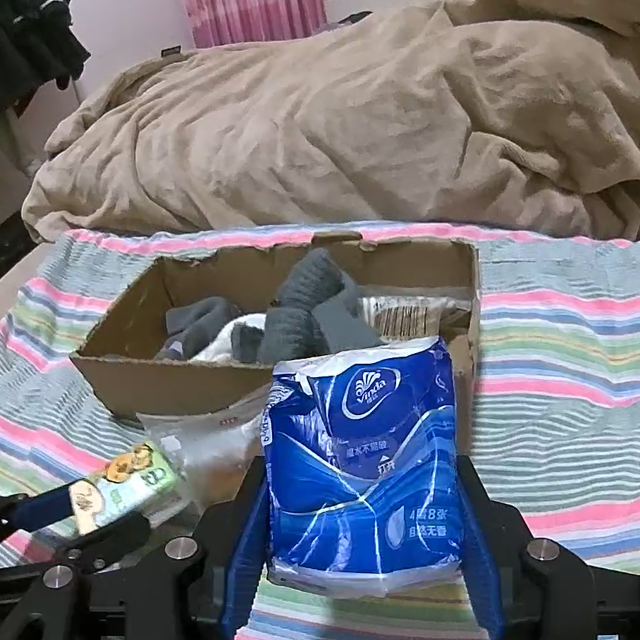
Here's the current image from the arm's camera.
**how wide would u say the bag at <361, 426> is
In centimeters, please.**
Roughly 4.7 cm.

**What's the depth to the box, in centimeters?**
Roughly 32.0 cm.

